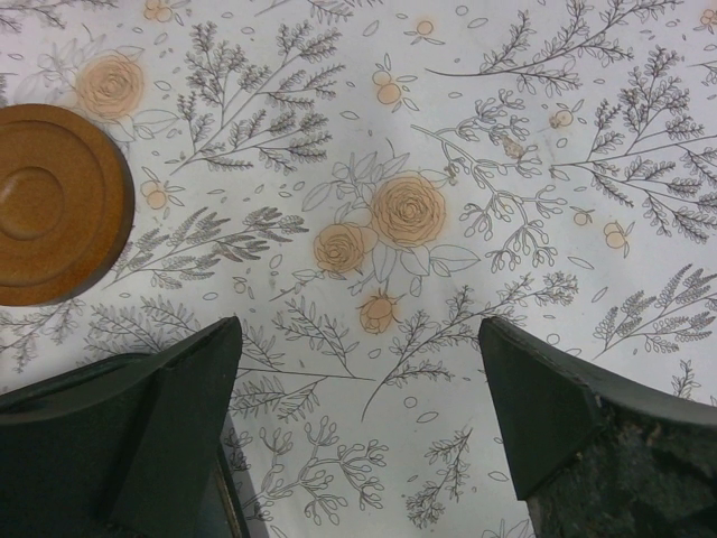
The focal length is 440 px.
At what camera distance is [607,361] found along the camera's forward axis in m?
0.219

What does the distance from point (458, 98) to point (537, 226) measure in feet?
0.264

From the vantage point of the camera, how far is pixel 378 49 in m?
0.239

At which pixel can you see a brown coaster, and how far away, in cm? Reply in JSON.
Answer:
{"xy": [56, 205], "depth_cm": 23.2}

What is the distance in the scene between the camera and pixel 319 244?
23.1cm

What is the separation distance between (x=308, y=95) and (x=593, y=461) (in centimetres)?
21.9

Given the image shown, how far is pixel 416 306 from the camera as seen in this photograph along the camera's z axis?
0.226 m

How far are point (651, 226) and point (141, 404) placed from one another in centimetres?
24.2

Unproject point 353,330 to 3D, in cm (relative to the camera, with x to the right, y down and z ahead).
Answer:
(-0.5, 2.9, 22.7)

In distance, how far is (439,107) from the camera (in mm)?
234

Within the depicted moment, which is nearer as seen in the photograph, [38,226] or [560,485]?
[560,485]

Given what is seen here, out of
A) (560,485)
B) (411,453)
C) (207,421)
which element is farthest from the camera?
(411,453)

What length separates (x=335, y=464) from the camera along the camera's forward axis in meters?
0.221

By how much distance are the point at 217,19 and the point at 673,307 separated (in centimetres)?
28.9

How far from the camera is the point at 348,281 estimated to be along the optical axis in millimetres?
229

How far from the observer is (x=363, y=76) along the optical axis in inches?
9.36

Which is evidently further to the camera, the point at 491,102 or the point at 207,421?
the point at 491,102

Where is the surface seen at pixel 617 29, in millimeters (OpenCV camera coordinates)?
(137, -132, 233)
